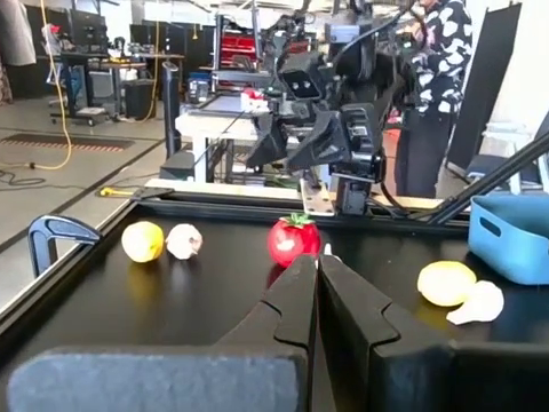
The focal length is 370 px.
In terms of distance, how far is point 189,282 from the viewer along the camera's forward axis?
1.458 ft

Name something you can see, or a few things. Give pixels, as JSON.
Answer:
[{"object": "person", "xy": [443, 69]}]

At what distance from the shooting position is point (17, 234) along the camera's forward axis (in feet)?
7.622

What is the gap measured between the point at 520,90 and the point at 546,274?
3.265m

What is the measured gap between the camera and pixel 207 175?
67.49 inches

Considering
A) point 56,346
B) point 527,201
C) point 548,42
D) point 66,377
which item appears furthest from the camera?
point 548,42

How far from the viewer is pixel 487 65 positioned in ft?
11.140

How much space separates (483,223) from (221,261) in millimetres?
369

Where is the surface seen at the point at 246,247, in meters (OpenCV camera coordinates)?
(-0.040, 0.060, 0.529)

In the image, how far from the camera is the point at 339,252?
53.2 cm

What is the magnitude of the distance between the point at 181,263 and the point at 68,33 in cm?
523.9

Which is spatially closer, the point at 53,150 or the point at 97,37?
the point at 53,150

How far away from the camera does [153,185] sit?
29.09 inches

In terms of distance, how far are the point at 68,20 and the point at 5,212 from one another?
3064 mm

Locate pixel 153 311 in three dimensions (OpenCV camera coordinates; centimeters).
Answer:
(-12.6, 11.1, 38.9)

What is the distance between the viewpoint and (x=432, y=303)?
0.426 metres

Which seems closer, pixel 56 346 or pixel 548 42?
pixel 56 346

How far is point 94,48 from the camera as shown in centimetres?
469.7
